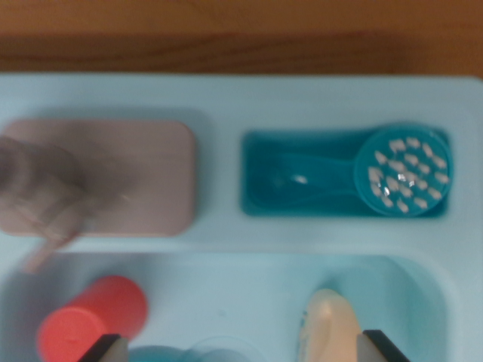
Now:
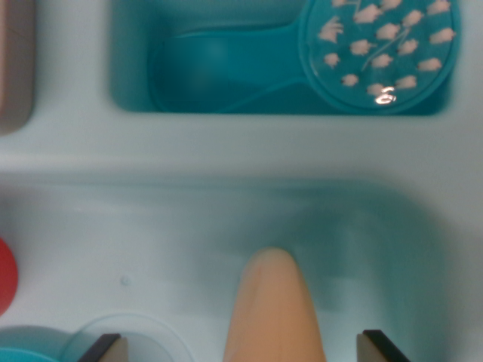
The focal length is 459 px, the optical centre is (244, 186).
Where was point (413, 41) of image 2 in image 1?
[425, 183]
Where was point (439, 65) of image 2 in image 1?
[440, 195]
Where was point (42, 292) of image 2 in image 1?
[164, 320]
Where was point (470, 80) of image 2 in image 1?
[458, 199]
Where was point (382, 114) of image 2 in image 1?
[405, 216]
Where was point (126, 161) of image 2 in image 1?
[251, 246]
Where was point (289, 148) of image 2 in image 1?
[350, 238]
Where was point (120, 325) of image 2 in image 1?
[217, 344]
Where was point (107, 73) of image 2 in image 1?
[239, 193]
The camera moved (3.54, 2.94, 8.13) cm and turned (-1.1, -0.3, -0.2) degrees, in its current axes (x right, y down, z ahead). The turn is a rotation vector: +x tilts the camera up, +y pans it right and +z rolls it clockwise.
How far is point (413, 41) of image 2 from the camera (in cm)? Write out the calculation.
Match in image 1: (425, 183)
Lens distortion: small
With the camera's turn undone = (425, 183) rotated by (1.1, 0.3, 0.2) degrees = (428, 175)
Disparity in y = 175 - 41 = 134 px
Pixels from centre = 175 - 186 = -11 px
Depth = (focal length * move down - pixels from centre * move ahead) / disparity = (459 * 2.94 - (-11) * 8.13) / 134 = (1349.46 - (-89.43)) / 134 = 1438.89 / 134 = 10.7 cm
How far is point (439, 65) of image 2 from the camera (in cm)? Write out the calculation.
Match in image 1: (440, 195)
Lens distortion: small
With the camera's turn undone = (440, 195) rotated by (1.1, 0.3, 0.2) degrees = (443, 187)
Disparity in y = 187 - 65 = 122 px
Pixels from centre = 187 - 186 = 1 px
Depth = (focal length * move down - pixels from centre * move ahead) / disparity = (459 * 2.94 - 1 * 8.13) / 122 = (1349.46 - 8.13) / 122 = 1341.33 / 122 = 11.0 cm
